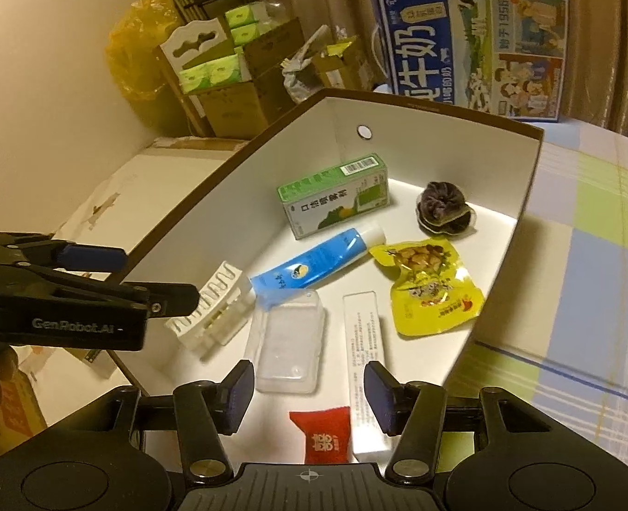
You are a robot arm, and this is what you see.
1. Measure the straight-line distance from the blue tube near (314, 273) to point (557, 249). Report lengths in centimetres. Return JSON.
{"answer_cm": 25.0}
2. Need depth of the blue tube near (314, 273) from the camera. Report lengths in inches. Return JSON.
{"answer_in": 12.7}
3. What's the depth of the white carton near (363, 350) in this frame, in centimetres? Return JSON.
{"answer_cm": 23.3}
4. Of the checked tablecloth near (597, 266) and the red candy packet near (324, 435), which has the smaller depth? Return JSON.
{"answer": "red candy packet"}
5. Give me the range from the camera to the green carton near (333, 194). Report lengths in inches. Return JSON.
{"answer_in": 13.5}
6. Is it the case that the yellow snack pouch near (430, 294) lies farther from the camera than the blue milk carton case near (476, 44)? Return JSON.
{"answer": false}
